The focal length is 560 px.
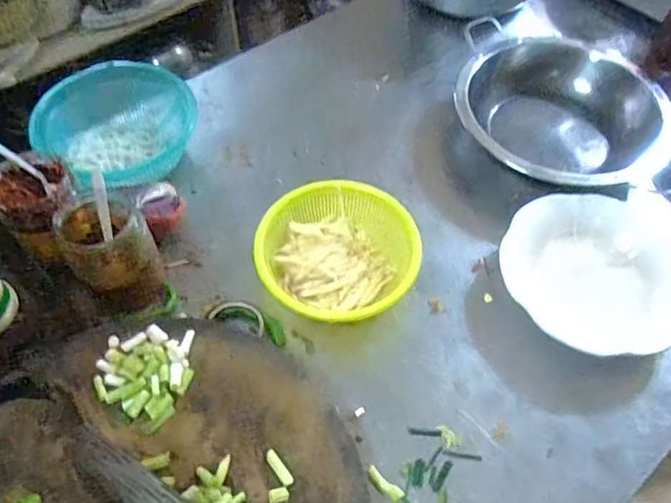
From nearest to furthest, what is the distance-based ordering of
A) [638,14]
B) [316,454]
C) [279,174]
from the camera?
[316,454], [279,174], [638,14]

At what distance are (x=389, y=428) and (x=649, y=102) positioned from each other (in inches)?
21.29

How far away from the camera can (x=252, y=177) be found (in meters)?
0.760

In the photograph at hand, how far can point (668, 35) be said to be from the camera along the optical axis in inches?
31.61

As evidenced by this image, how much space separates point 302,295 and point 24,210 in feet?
1.006

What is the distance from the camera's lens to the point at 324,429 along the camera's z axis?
537 millimetres

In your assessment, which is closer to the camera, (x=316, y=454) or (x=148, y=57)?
(x=316, y=454)

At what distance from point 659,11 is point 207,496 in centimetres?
87.5

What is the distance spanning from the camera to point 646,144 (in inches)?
29.28

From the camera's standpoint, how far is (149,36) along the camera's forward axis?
1.670m

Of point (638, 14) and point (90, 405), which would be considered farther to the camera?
point (638, 14)

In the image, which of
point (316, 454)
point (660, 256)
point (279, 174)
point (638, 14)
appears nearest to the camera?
point (316, 454)

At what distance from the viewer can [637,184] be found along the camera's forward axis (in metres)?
0.741

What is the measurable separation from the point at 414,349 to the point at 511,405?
11.6 centimetres

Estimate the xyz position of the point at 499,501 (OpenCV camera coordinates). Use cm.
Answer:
(15.9, 24.2, 54.5)

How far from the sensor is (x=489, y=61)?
0.772 meters

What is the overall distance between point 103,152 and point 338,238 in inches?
13.26

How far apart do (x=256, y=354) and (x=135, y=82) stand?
43.9cm

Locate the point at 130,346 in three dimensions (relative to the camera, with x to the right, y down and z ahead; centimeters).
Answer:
(-20.8, 9.6, 57.1)

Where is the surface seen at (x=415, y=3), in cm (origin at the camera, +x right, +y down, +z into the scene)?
(13.1, -40.7, 92.6)

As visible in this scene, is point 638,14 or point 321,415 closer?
point 321,415

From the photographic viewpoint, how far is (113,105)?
2.527 ft

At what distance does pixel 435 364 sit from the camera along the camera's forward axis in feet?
2.038
